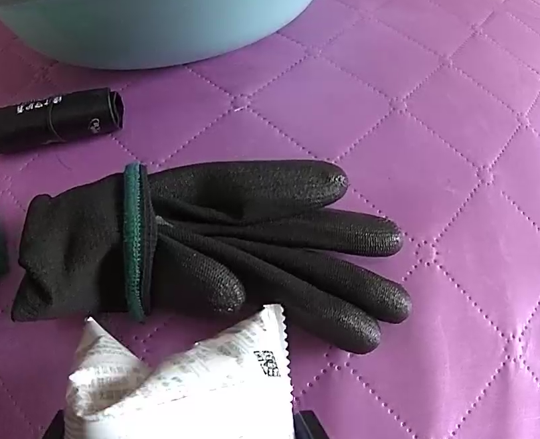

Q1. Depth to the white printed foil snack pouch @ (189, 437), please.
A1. ~7.8 cm

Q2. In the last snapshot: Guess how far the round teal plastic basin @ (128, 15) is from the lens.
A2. ~16.1 cm

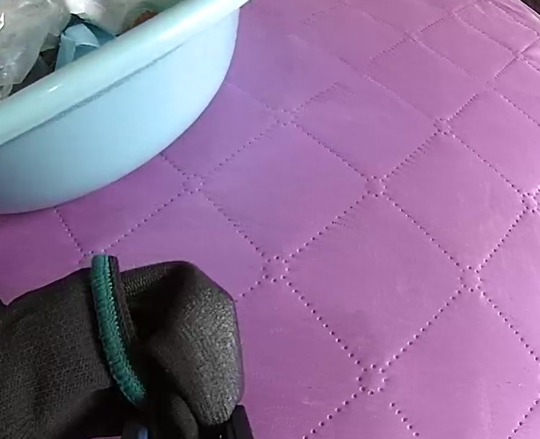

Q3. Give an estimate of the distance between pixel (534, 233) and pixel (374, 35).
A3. ~15.4 cm

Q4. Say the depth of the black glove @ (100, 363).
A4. ~9.6 cm

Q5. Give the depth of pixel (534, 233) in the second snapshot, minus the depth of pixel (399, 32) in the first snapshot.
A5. -7.1 cm

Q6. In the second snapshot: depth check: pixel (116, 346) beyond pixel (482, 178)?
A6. No

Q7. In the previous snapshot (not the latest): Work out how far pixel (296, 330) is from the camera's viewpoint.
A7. ~16.0 cm

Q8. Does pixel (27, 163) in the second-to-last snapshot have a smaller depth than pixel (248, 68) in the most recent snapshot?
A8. Yes

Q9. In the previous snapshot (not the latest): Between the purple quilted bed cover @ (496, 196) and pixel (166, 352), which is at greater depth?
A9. The purple quilted bed cover @ (496, 196)

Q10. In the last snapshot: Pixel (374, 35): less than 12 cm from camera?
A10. No

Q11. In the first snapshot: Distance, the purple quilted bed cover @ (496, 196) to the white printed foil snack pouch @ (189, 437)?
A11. ~18.5 cm

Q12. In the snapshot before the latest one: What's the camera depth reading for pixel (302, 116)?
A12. ~20.8 cm

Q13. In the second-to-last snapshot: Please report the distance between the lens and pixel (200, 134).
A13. ~20.3 cm

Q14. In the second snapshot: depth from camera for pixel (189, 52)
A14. ~14.4 cm

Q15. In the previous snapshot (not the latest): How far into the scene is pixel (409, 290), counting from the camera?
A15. ~16.7 cm

